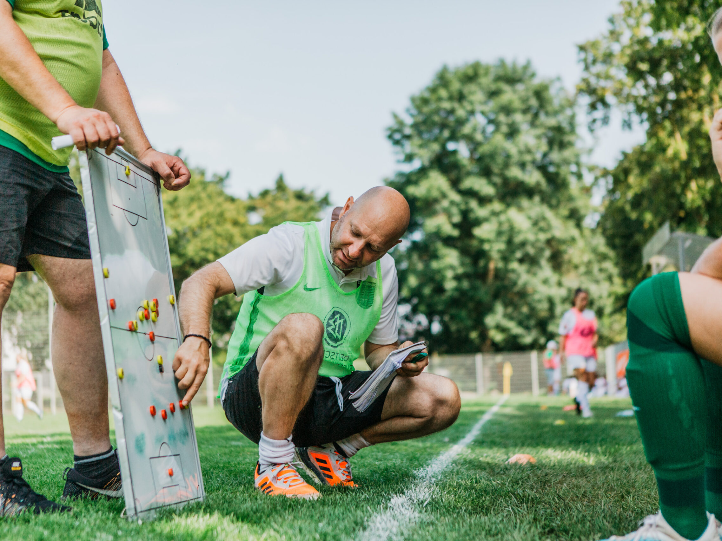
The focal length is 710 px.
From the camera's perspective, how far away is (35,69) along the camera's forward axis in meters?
2.35

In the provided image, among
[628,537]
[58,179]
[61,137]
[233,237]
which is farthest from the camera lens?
[233,237]

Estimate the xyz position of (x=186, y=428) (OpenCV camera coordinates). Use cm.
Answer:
(-65, 59, 262)

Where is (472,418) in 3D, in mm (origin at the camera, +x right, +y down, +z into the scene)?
(1586, 2104, 10120)

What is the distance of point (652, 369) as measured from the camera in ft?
5.85

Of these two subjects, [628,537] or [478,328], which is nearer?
[628,537]

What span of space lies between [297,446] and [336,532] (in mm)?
1333

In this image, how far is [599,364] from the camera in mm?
38619

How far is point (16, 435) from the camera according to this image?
760 cm

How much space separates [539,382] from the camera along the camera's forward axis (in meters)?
31.5

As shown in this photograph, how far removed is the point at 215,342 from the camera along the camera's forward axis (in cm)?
3461

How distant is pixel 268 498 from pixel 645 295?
1.57m

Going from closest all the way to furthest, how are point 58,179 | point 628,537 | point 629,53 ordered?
point 628,537, point 58,179, point 629,53

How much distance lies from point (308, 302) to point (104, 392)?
0.96 m

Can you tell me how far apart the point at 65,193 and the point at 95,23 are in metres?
0.70

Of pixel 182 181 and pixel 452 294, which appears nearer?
pixel 182 181

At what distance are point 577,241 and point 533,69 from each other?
877cm

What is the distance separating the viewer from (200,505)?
248 cm

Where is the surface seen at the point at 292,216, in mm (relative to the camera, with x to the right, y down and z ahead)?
(-3669, -2911, 37898)

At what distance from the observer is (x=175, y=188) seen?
2.94 metres

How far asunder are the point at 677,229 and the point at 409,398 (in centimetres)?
1423

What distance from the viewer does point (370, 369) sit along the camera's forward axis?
353cm

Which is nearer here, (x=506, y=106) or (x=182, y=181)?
(x=182, y=181)
